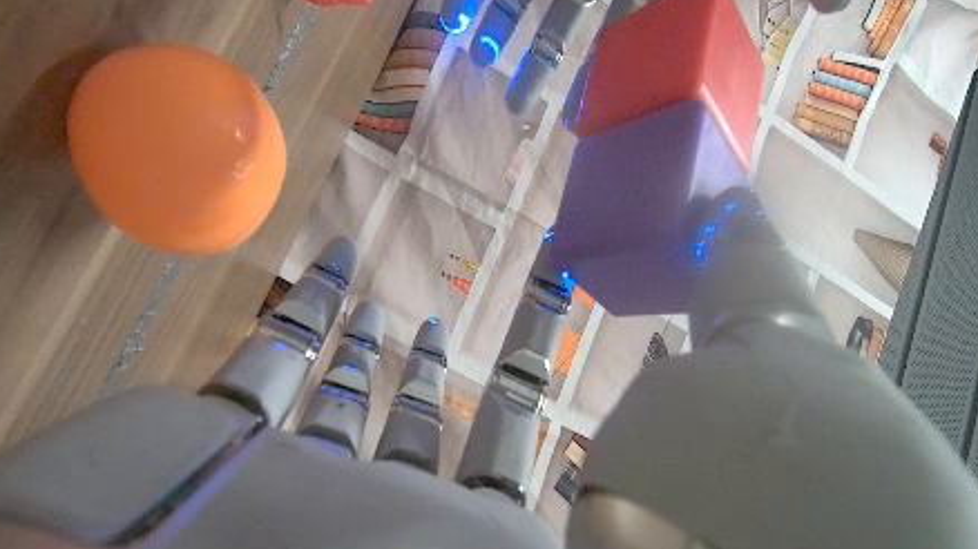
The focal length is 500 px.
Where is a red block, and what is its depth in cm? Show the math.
Position in the image: (675, 54)
Edges: (598, 43), (763, 76)
Apparent size = sqrt((763 - 598)**2 + (76 - 43)**2) = 168 px
True size ~ 4.8 cm
Depth = focal length * true size / apparent size = 500 * 4.8 / 168 = 14.3 cm
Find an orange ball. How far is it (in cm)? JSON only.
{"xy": [175, 126], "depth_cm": 17.2}
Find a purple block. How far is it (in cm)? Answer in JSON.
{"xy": [650, 168], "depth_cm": 12.5}
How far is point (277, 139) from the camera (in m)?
0.20
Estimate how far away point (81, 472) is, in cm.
5.9
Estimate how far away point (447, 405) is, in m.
0.61
